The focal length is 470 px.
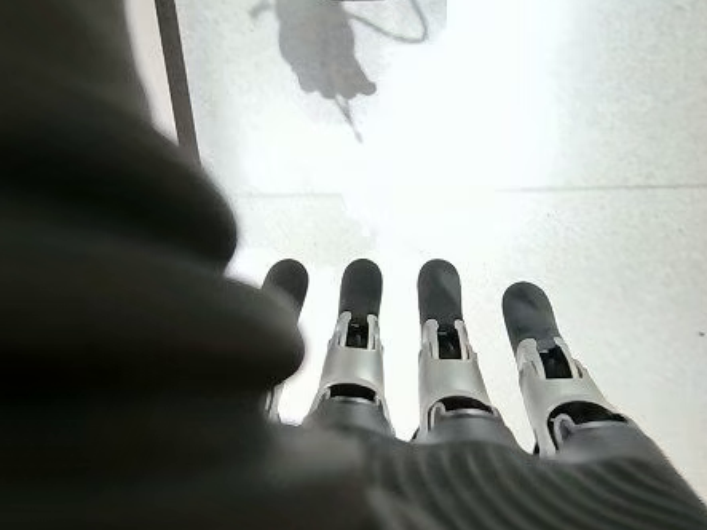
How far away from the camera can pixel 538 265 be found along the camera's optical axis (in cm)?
56.5

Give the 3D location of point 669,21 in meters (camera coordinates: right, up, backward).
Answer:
(0.306, 0.236, -0.459)

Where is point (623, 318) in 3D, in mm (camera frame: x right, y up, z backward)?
(324, -64, -571)

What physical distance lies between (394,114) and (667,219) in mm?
322

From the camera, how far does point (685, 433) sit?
0.61 meters

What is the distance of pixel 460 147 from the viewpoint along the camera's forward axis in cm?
53.3

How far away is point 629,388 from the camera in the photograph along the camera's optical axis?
603 millimetres

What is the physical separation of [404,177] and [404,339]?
0.21 meters

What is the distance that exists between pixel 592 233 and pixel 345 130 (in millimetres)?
306

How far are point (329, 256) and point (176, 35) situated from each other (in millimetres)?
303

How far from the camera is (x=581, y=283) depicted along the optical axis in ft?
1.85

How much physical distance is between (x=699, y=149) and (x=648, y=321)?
20.3 centimetres

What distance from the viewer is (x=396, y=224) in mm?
577

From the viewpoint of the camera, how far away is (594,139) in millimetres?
506

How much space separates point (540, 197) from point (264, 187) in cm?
32.3

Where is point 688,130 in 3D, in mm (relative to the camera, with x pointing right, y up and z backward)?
(345, 139, -489)

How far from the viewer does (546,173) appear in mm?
526

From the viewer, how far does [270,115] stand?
0.55 m
